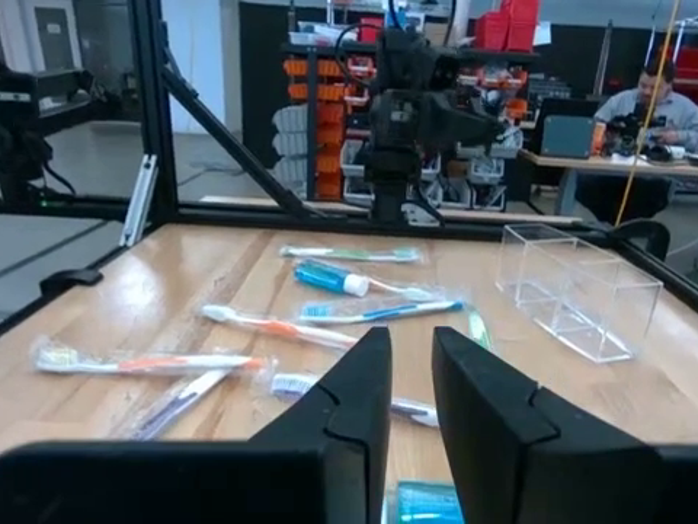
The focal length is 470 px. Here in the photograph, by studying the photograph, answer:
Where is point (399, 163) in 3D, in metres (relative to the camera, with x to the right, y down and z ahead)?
(0.075, -0.146, 0.701)

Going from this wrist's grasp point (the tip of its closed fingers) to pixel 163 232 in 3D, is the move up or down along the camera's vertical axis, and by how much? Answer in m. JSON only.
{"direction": "up", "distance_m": 0.065}

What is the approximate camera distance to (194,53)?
15.187 feet

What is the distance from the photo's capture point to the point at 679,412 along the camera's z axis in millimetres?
358

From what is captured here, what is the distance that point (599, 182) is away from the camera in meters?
2.492

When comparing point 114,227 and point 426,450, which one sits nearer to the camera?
point 426,450

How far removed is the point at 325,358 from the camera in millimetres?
415

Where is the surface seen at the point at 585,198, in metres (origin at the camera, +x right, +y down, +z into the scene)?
(1.322, -0.354, 2.571)

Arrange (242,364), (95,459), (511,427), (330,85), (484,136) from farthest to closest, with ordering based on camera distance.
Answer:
(330,85) → (484,136) → (242,364) → (511,427) → (95,459)

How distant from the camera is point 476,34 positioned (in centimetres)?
242.0

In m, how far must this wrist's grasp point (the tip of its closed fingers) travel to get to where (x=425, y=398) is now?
0.276

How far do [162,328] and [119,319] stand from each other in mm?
48

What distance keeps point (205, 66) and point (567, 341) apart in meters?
4.914

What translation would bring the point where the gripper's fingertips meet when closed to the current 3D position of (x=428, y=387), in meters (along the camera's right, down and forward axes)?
(0.050, 0.083, 0.270)

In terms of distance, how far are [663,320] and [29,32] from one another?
223.76 inches

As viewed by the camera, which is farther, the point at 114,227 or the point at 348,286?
the point at 114,227

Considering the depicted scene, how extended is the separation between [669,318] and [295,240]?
491 millimetres

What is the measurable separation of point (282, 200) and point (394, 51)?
0.276 meters

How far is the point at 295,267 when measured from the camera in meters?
0.576

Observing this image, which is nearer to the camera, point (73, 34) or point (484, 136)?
point (484, 136)

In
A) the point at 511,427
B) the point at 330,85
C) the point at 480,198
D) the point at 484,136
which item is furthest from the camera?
the point at 330,85

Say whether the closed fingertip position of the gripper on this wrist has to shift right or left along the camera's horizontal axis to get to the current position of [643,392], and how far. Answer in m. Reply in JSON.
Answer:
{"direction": "right", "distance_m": 0.232}

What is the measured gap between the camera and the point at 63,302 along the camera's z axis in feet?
1.621

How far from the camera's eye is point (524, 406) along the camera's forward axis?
2.60 inches

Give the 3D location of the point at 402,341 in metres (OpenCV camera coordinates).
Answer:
(0.051, 0.076, 0.446)

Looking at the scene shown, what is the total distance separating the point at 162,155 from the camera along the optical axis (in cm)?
71.2

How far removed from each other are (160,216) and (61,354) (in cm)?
38.9
